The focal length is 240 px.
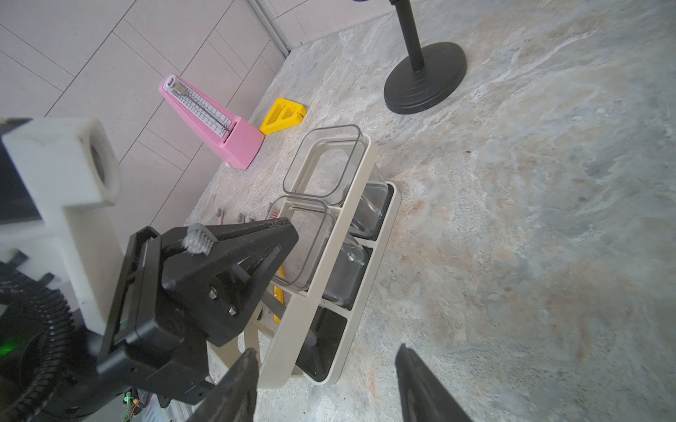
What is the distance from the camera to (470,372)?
19.3 cm

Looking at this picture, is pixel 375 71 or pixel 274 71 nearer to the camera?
pixel 375 71

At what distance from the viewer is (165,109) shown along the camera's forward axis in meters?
0.605

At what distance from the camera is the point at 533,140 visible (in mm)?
242

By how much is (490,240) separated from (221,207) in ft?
1.729

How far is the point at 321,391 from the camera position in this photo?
25.2 cm

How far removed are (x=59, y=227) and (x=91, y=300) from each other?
3.7cm

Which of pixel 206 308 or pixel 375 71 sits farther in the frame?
pixel 375 71

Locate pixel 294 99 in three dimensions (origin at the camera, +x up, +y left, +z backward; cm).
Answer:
(28.8, 8.2, -58.9)

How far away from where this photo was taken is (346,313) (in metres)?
0.251

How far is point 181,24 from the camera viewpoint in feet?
1.917

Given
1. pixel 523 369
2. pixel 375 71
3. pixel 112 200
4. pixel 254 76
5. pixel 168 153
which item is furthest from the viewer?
pixel 254 76

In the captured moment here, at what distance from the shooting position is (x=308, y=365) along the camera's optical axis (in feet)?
0.843

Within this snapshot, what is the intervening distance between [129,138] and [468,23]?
0.734 metres

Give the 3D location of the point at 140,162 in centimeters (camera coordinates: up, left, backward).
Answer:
(14.5, 47.1, -59.9)

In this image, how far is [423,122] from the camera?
0.333m

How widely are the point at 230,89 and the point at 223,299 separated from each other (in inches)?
27.75

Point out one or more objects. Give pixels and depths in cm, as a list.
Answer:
- toothbrush holder [289,329]: 18.2 cm
